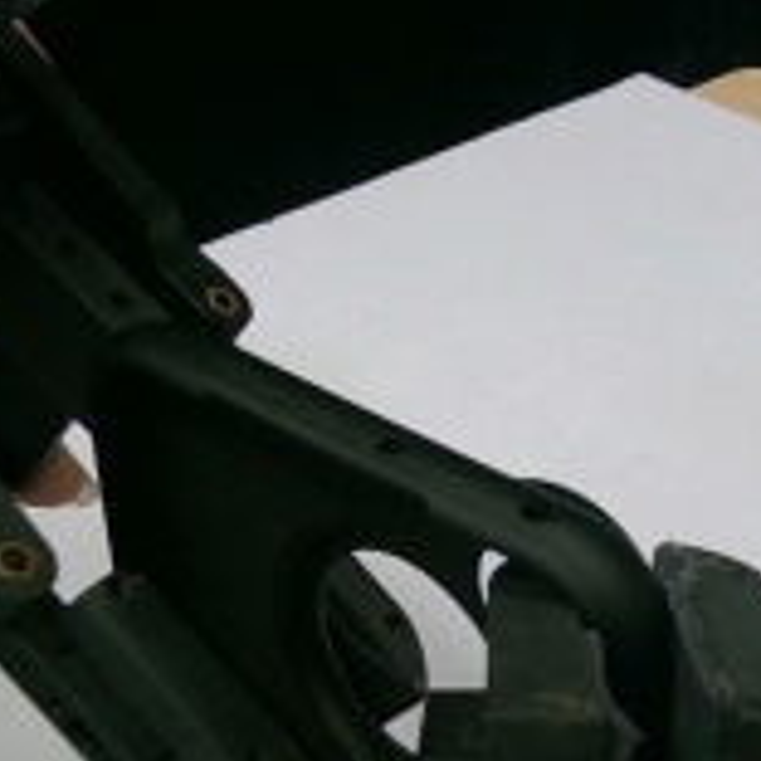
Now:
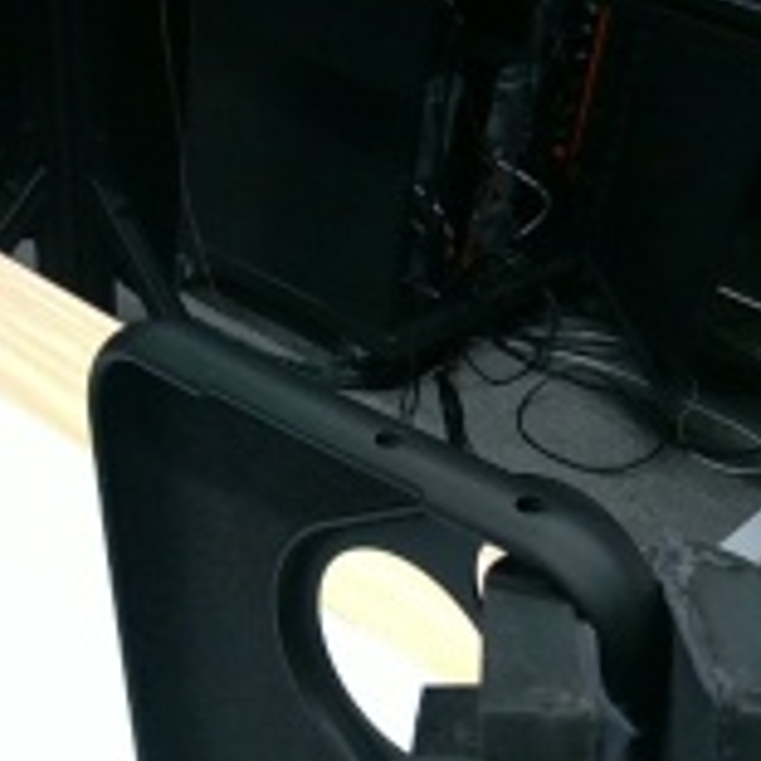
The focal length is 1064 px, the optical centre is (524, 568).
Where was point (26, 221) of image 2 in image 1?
hidden
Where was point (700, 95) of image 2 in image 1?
out of view
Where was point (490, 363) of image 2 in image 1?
out of view
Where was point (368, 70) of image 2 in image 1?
out of view
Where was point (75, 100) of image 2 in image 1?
out of view
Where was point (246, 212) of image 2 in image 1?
out of view
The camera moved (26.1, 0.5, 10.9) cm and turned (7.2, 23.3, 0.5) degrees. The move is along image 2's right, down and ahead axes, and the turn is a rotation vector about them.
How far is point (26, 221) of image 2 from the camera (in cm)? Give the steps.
Match in image 1: hidden, so can't triangulate
Depth ~ 147.8 cm
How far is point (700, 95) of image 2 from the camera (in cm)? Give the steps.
Match in image 1: out of view, so can't triangulate
Depth ~ 172.5 cm
